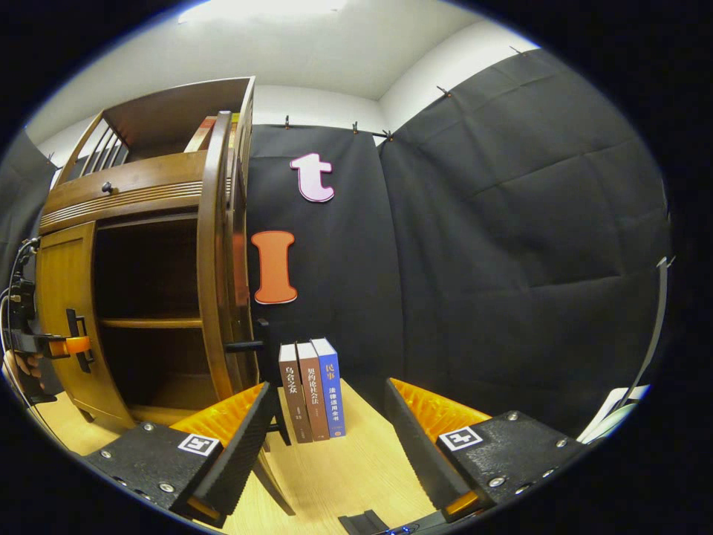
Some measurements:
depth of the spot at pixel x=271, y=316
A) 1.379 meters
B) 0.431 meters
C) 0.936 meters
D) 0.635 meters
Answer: C
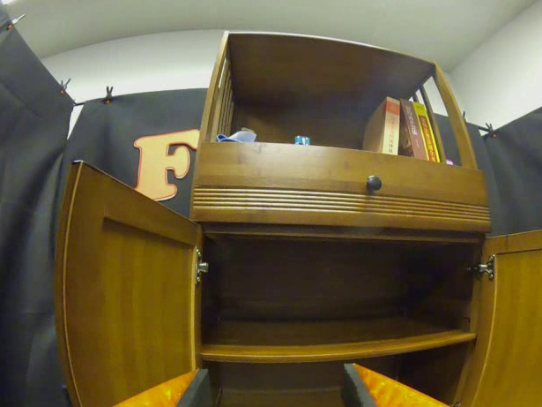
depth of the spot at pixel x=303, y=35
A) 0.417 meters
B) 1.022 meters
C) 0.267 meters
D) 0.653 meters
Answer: D
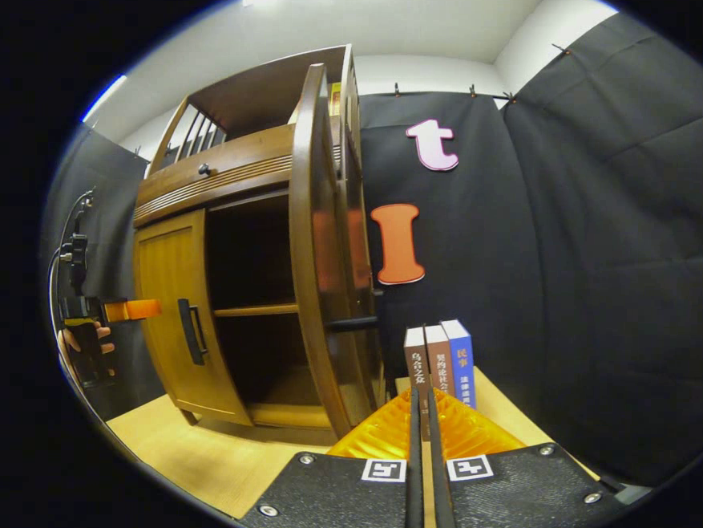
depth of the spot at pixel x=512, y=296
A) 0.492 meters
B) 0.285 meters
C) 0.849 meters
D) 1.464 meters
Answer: C
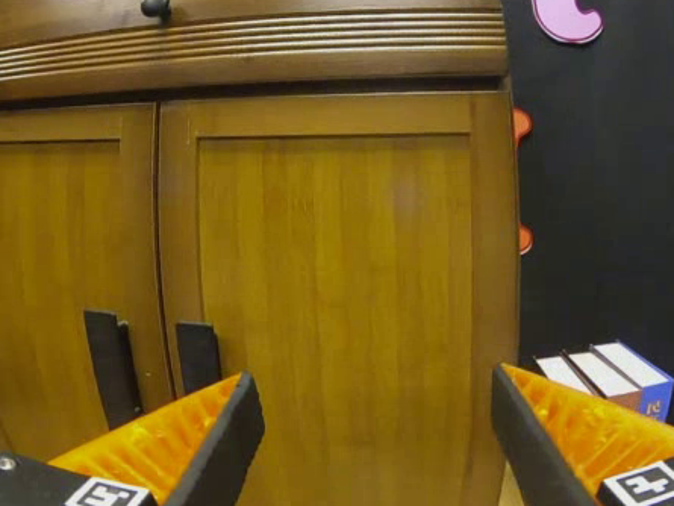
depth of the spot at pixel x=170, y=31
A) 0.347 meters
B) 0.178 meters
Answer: A
